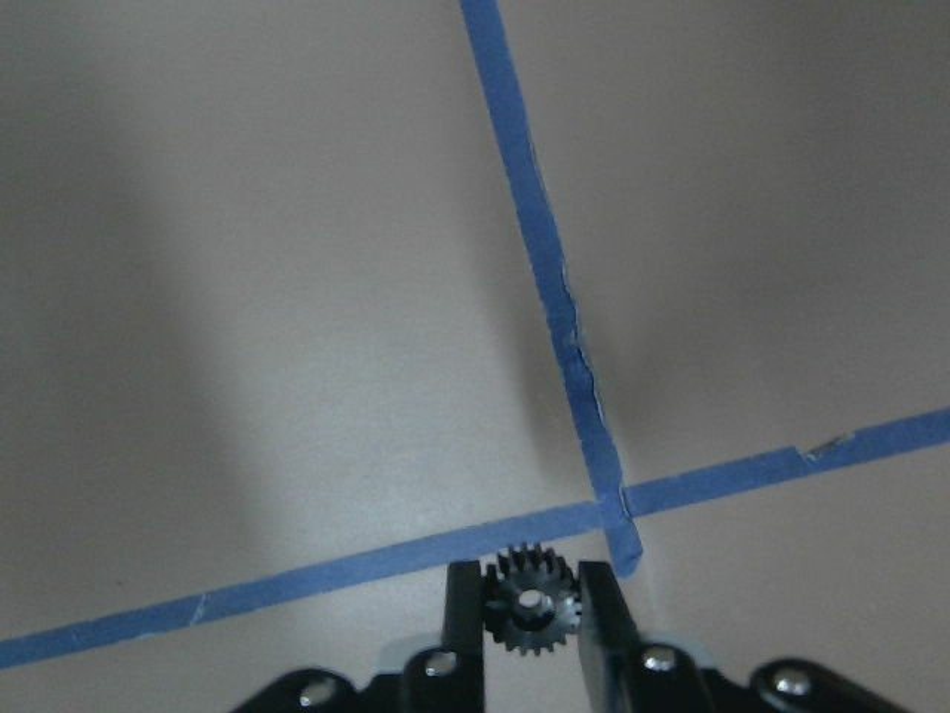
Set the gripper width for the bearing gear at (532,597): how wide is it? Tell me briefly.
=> The width of the bearing gear at (532,597) is 2 centimeters.
